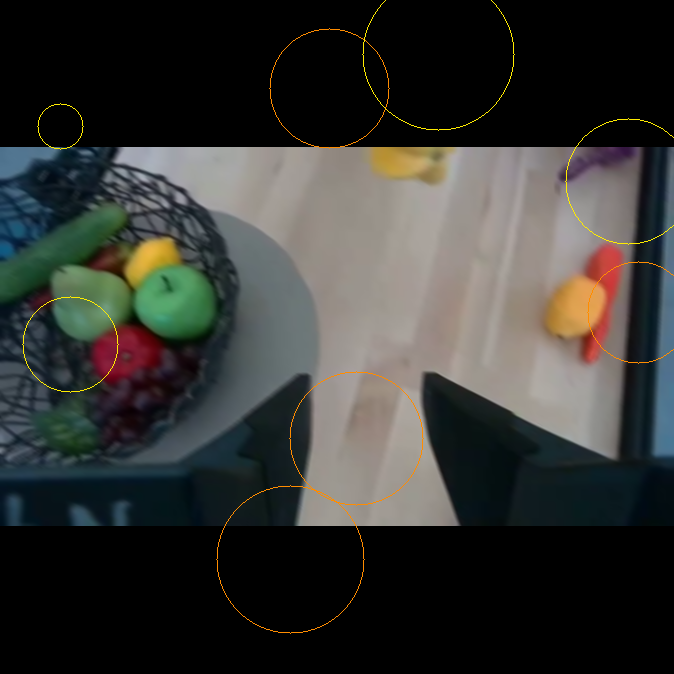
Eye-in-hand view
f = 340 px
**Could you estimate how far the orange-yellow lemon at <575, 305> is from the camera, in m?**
That's 0.367 meters.

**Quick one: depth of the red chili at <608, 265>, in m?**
That's 0.389 meters.

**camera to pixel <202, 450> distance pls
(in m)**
0.061 meters, roughly.

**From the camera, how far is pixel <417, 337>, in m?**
About 0.401 meters from the camera.

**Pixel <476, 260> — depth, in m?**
Pixel <476, 260> sits about 0.425 meters away.

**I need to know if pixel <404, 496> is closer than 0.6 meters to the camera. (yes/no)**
yes

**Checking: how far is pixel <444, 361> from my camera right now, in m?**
0.393 meters from the camera.

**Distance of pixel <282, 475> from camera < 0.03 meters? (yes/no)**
no

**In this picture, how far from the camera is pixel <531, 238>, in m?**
0.432 meters or so.

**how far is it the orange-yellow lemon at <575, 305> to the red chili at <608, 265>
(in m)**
Approximately 0.076 meters.

